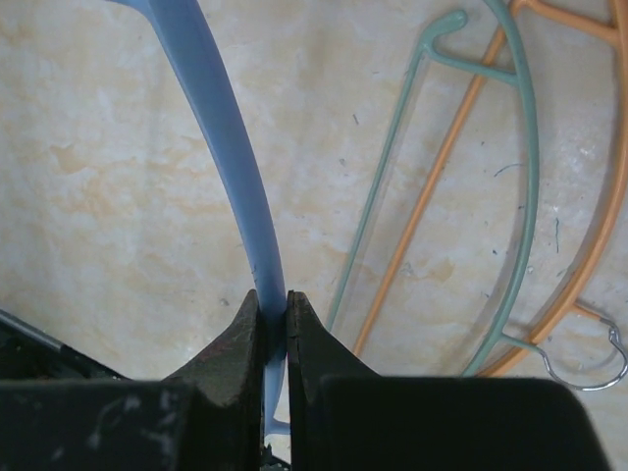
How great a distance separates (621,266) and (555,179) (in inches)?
2.81

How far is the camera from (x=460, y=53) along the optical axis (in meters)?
0.260

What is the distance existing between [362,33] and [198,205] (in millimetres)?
189

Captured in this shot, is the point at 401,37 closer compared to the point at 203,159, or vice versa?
the point at 401,37

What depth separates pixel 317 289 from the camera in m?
0.356

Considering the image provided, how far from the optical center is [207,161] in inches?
13.47

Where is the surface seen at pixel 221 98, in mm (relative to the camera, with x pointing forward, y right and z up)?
(89, -20, 29)

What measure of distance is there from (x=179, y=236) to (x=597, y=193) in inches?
12.55

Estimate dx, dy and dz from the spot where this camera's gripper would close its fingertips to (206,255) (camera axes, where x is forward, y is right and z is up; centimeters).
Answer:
(23.0, -8.6, 0.3)

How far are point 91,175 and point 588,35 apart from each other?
0.392m

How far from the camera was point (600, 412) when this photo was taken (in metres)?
0.318

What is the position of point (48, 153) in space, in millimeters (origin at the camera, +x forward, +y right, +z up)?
(394, -256, 79)

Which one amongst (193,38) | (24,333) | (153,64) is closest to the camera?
(193,38)

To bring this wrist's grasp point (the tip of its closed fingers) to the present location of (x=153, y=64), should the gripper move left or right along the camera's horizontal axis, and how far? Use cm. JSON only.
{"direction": "left", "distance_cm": 11.4}

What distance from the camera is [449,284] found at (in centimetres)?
31.7

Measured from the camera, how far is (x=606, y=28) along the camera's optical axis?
0.760 feet

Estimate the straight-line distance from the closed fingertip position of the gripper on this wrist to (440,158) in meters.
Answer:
0.180

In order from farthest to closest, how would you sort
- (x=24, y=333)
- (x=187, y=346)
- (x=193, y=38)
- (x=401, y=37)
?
(x=24, y=333), (x=187, y=346), (x=401, y=37), (x=193, y=38)

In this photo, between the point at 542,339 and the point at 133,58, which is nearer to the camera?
the point at 542,339

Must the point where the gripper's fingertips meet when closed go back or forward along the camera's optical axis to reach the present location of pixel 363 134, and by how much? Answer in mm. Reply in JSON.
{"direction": "forward", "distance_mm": 148}

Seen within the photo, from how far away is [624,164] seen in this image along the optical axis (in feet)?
0.827

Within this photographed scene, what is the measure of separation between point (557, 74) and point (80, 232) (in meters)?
0.424

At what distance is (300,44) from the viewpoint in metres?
0.286

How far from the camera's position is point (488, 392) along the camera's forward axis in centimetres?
3.4

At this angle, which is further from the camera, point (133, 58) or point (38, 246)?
point (38, 246)

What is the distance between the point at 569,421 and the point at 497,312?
1.006 feet

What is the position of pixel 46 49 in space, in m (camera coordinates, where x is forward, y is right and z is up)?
(0.350, -0.229, 0.159)
